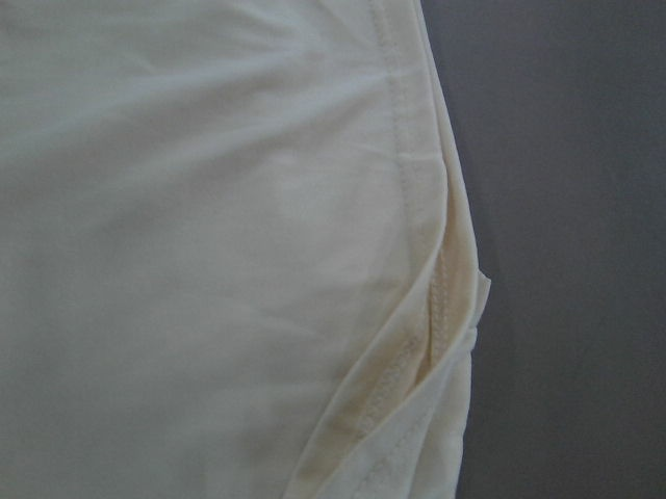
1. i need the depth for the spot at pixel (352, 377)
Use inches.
Estimated at 6.9 inches.
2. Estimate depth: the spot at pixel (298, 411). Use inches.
The camera is 6.6 inches from the spot at pixel (298, 411).
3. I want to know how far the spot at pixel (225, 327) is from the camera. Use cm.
The depth is 16.9 centimetres.
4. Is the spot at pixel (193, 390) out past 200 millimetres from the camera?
no
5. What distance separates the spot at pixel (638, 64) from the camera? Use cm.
I'd estimate 26.7 centimetres.
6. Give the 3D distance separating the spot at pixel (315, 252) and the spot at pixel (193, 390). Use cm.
It comes to 6.6 centimetres.
